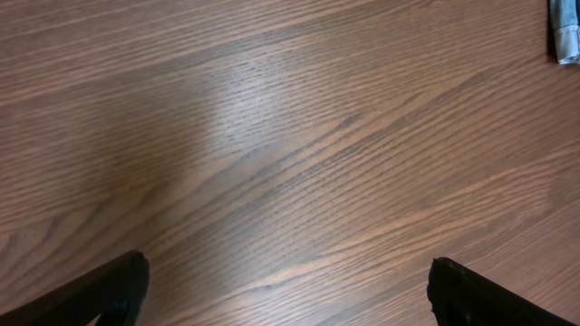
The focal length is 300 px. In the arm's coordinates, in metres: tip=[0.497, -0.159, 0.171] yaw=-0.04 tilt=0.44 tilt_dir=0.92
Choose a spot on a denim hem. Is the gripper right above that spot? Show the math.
Denim hem: pixel (566, 34)
Spot straight below the gripper: (238, 182)
Error right in the image ~ 0.359 m
Error up in the image ~ 0.158 m
Image right, in the arm's axes = (cos(yaw), sin(yaw)) = (cos(-0.04), sin(-0.04)) = (0.999, -0.040)
Image up, in the arm's axes = (-sin(yaw), cos(yaw)) = (0.040, 0.999)
Move = error right * image right + error up * image up = 0.359 * (0.999, -0.040) + 0.158 * (0.040, 0.999) = (0.365, 0.143) m
Target = tip + move = (0.497, -0.159) + (0.365, 0.143) = (0.862, -0.016) m
Length of the move = sqrt(0.365**2 + 0.143**2) = 0.392 m
Lined up (within 0.02 m)? 0.392 >= 0.02, so no
